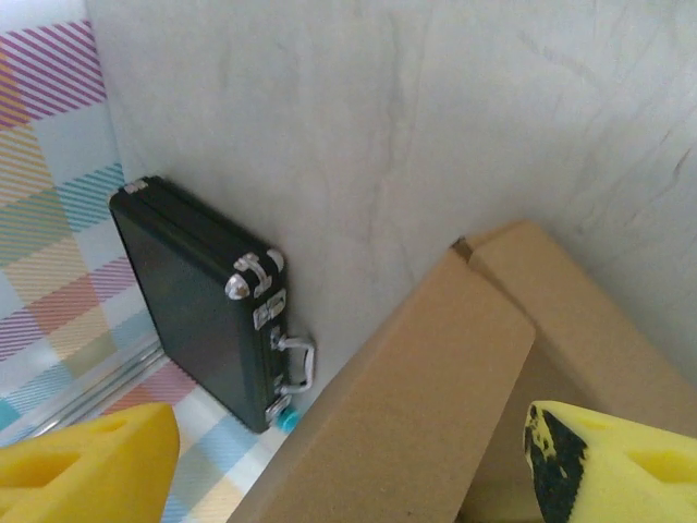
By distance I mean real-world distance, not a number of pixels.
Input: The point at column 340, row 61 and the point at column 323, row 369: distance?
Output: approximately 33.1 centimetres
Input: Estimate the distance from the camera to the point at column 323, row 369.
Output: approximately 48.1 centimetres
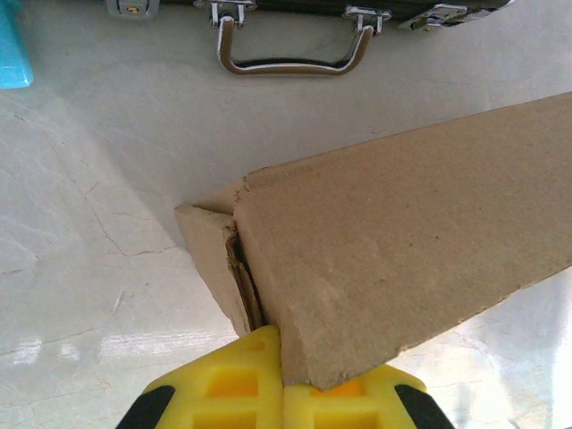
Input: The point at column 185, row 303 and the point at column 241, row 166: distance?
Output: approximately 10.3 centimetres
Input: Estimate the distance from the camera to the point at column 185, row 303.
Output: approximately 24.5 centimetres
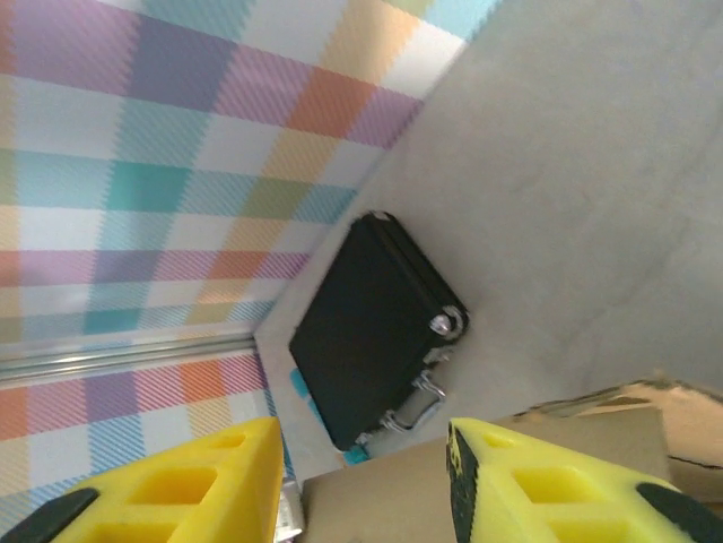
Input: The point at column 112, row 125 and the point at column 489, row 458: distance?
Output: approximately 50.5 centimetres
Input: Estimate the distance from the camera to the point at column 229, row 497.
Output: approximately 6.2 centimetres
